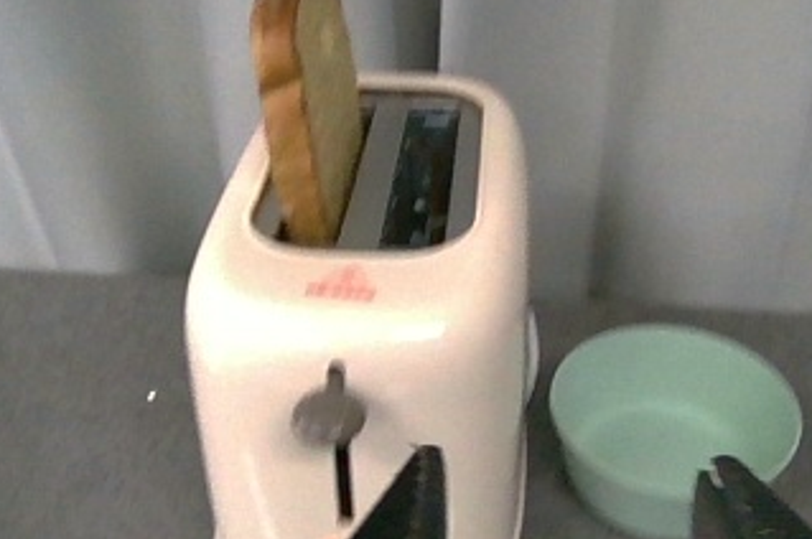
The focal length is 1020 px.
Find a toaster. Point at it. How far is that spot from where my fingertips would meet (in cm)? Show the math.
Where the fingertips would meet: pixel (562, 487), depth ~ 10.2 cm
Toaster: pixel (352, 354), depth ~ 34.4 cm
Forward = object depth - fingertip depth = 34.4 - 10.2 = 24.2 cm
Right of the fingertips ~ -4.9 cm
Down from the fingertips ~ 0.6 cm
Total distance = sqrt(forward**2 + right**2 + down**2) = sqrt(24.2**2 + (-4.9)**2 + 0.6**2) = 24.7 cm
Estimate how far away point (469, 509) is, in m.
0.393
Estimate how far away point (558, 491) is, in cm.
49.9
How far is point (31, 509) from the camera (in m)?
0.485
